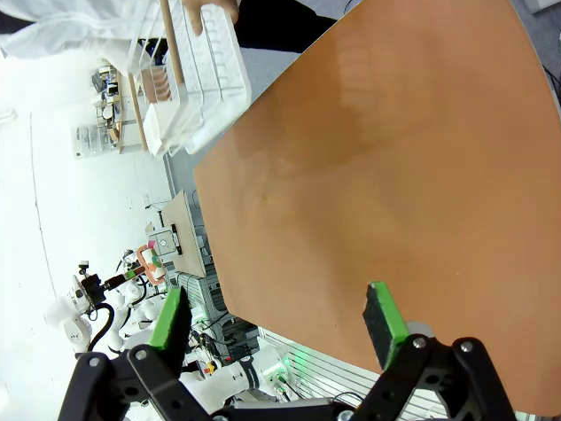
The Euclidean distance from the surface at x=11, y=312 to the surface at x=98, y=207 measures 1.690 m.
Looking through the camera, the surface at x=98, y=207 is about 3.454 m away.
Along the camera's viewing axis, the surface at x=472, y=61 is 0.292 m out.
